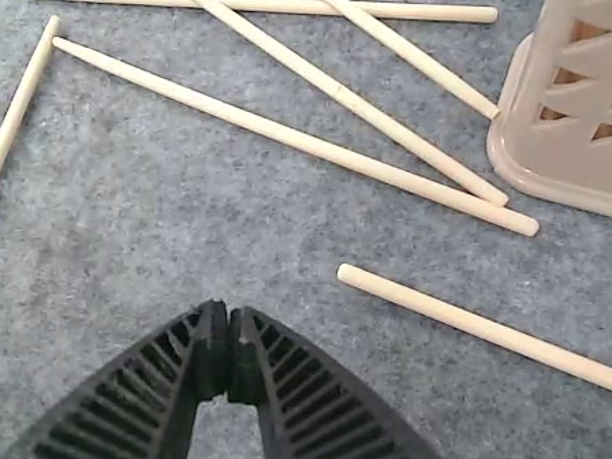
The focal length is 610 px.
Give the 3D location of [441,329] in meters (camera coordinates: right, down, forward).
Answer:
(0.039, 0.029, 0.181)

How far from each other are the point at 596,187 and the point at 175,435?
5.82 inches

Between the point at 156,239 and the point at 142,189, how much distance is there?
2.1cm

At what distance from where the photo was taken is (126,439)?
8.9cm

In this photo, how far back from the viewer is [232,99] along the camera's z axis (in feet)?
0.747

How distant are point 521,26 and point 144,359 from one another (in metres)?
0.192

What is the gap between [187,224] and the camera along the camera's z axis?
0.668 ft

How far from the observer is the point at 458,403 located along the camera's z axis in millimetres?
171

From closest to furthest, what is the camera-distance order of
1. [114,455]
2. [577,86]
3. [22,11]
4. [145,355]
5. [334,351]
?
[114,455] < [145,355] < [577,86] < [334,351] < [22,11]

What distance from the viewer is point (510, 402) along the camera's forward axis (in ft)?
0.557

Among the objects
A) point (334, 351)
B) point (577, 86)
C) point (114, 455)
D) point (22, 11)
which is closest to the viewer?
point (114, 455)

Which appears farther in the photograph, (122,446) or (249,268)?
(249,268)

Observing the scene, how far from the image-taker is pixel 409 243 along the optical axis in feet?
0.637

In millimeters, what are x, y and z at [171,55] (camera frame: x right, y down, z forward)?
(-53, -69, 241)

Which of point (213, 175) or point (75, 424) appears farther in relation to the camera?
point (213, 175)

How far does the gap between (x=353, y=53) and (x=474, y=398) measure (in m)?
0.131

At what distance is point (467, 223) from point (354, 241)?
3.6 cm

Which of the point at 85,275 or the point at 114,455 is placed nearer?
the point at 114,455

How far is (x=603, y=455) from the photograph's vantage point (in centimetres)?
16.2

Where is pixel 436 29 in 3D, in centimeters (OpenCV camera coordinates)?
(4.9, -7.6, 23.5)

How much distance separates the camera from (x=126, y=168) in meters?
0.217

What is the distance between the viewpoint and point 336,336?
0.597 ft
